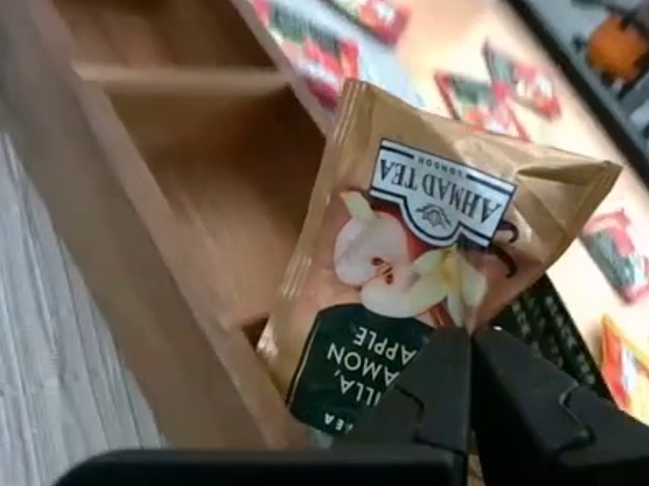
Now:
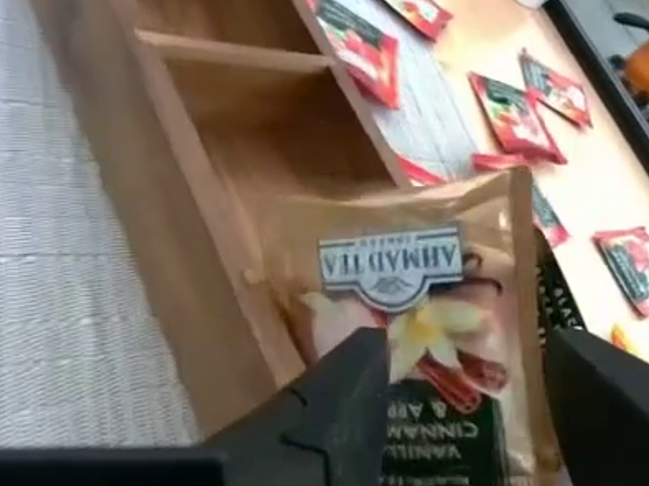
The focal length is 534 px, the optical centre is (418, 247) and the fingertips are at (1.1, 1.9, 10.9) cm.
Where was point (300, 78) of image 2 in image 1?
[258, 98]
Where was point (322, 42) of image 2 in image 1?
[277, 56]
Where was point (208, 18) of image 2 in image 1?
[156, 43]
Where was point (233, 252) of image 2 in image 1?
[201, 299]
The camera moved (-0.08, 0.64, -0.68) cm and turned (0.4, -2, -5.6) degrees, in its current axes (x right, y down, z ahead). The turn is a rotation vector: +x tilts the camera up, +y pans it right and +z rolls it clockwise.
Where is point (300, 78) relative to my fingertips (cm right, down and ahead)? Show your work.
Match in image 1: (258, 98)
Lens distortion: small
Corrected for the turn = (258, 98) rotated by (-0.4, 2, 5.6) degrees = (293, 90)
Parallax in y = 90 − 78 = 12 px
Pixels from centre = 90 − 247 = -157 px
Depth = (focal length × move down − pixels from centre × move ahead) ÷ parallax = (534 × 0.64 − (-157) × (-0.68)) ÷ 12 = (341.76 − 106.76) ÷ 12 = 235 ÷ 12 = 19.6 cm
Right of the camera = (x − centre x) × depth ÷ focal length = (300 − 418) × 19.6 ÷ 534 = -4.3 cm
Down from the camera = (y − centre y) × depth ÷ focal length = (78 − 247) × 19.6 ÷ 534 = -6.2 cm
From the fingertips = (right, down, depth) − fingertips = (-4.3, -6.2, 19.6) − (1.1, 1.9, 10.9) = (-5.4, -8.1, 8.7) cm
Is that point where the fingertips would close? no
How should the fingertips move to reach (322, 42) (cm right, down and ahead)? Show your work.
Match in image 1: (277, 56)
Lens distortion: small
Corrected for the turn = (277, 56) rotated by (-0.4, 2, 5.6) degrees = (316, 50)
Parallax in y = 50 − 42 = 8 px, too small to triangulate
Depth by eye ≈ 19.7 cm
Right of the camera = (x − centre x) × depth ÷ focal length = (322 − 418) × 19.7 ÷ 534 = -3.5 cm
Down from the camera = (y − centre y) × depth ÷ focal length = (42 − 247) × 19.7 ÷ 534 = -7.6 cm
From the fingertips = (right, down, depth) − fingertips = (-3.5, -7.6, 19.7) − (1.1, 1.9, 10.9) = (-4.6, -9.5, 8.8) cm
Is that point where the fingertips would close? no
